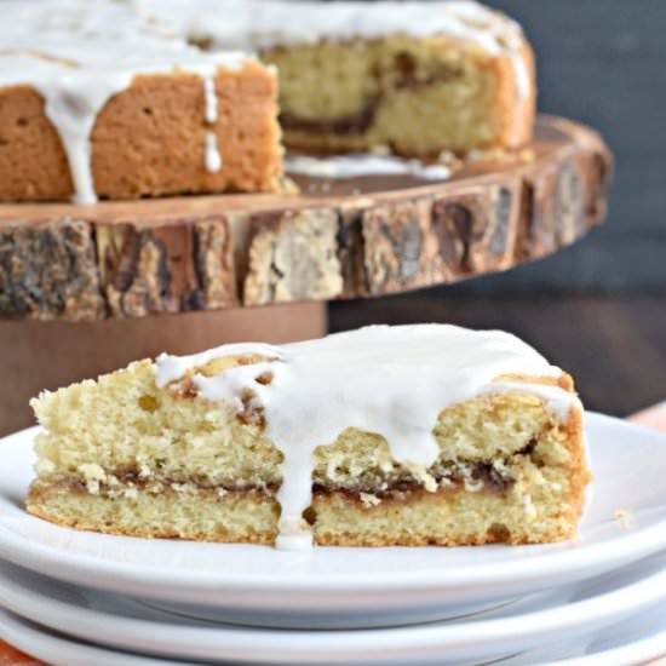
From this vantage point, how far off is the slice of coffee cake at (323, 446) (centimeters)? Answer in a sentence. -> The depth of the slice of coffee cake at (323, 446) is 46.4 cm.
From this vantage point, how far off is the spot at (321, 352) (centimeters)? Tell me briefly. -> The depth of the spot at (321, 352) is 47.3 cm.
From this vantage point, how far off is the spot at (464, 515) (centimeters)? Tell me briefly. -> The depth of the spot at (464, 515) is 46.0 cm.
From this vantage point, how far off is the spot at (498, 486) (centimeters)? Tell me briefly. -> The depth of the spot at (498, 486) is 46.7 cm.
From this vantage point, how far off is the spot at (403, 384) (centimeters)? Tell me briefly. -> The depth of the spot at (403, 384) is 45.7 cm.
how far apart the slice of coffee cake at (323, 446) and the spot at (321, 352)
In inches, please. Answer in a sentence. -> A straight line from the slice of coffee cake at (323, 446) to the spot at (321, 352) would be 0.8 in long.
